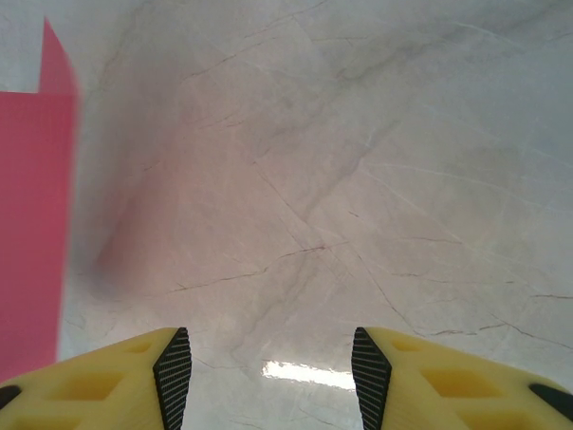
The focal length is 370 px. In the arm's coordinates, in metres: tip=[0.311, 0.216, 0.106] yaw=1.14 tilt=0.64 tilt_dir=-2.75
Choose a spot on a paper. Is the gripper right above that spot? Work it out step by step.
Paper: at (14, 223)
Going straight down, the gripper lands at: (366, 270)
Error right in the picture ≈ -0.150 m
Error up in the picture ≈ 0.025 m
Picture right, in the arm's axes = (cos(yaw), sin(yaw)) = (cos(1.14), sin(1.14)) = (0.418, 0.909)
Picture up, in the arm's axes = (-sin(yaw), cos(yaw)) = (-0.909, 0.418)
Move = error right × picture right + error up × picture up = -0.150 × (0.418, 0.909) + 0.025 × (-0.909, 0.418) = (-0.085, -0.126) m
New position = tip + move = (0.311, 0.216) + (-0.085, -0.126) = (0.226, 0.090) m
Length of the move = √((-0.085)² + (-0.126)²) = 0.152 m
Lined up (within 0.02 m)? 0.152 ≥ 0.02, so no
